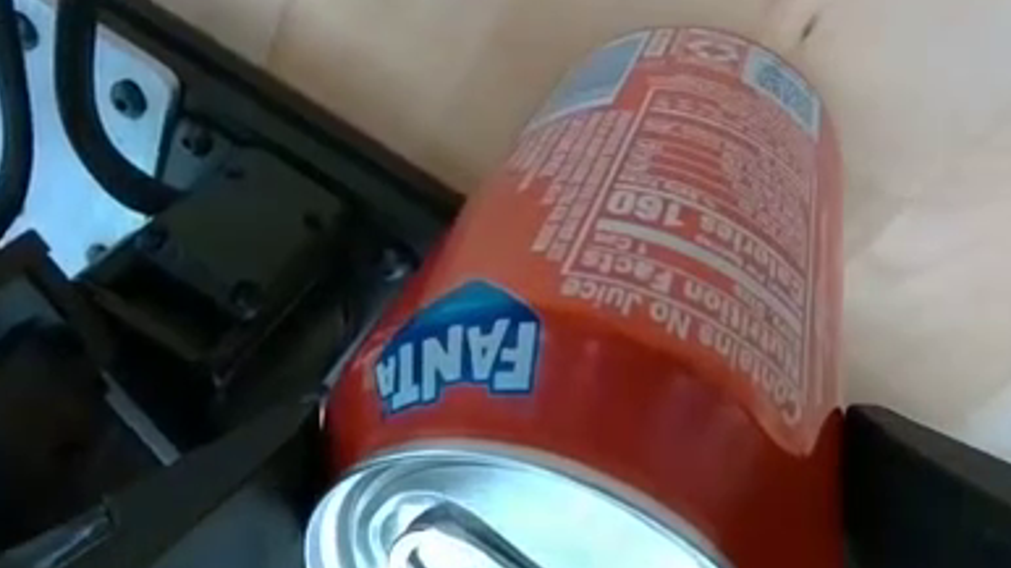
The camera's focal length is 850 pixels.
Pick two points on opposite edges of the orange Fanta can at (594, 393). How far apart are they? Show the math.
Actual size ≈ 6.0 cm
Edges: (331, 393), (839, 393)
Apparent size = 839 - 331 = 508 px
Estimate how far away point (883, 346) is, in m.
0.20
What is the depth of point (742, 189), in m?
0.11
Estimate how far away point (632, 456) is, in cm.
8.1
